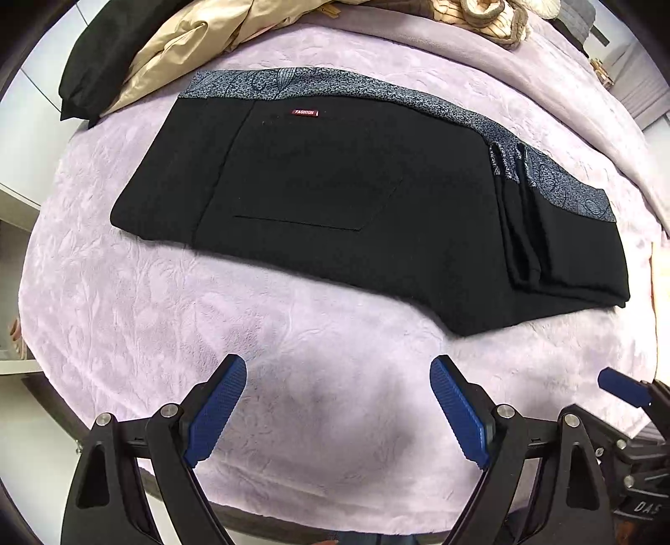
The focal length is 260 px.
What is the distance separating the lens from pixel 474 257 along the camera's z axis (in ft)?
0.509

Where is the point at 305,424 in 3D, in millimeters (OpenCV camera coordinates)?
(-21, 93, 154)

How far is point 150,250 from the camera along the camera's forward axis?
7.03 inches

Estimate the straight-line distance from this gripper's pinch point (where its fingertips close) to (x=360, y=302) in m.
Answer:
0.052

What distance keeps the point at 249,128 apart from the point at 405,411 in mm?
244

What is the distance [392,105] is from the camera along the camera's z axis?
0.570ft

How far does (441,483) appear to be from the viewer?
14.0 centimetres

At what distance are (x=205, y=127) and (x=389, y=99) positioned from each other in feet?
0.533

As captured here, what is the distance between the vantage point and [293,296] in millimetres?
175

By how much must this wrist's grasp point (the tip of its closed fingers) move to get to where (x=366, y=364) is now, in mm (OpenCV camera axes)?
(19, 18, 34)

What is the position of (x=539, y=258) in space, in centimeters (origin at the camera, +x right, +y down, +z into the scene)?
(16.4, -2.2, 16.2)

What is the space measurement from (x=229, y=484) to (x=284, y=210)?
0.210 m

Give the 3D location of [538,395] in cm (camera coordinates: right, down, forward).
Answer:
(17.1, 9.4, 15.4)

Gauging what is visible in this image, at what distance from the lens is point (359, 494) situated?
0.468ft

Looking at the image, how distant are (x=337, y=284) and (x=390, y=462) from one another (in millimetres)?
134

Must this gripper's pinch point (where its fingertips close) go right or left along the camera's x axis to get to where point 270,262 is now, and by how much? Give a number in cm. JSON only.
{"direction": "left", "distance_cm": 4.6}

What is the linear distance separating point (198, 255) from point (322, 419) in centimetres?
15.1

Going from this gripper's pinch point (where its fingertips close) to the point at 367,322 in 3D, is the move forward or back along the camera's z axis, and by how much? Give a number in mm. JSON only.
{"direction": "forward", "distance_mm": 40}

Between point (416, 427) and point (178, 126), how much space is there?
324mm

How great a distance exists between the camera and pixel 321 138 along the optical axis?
0.561 ft

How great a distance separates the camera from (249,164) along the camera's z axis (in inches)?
6.76

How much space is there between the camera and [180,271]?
177mm
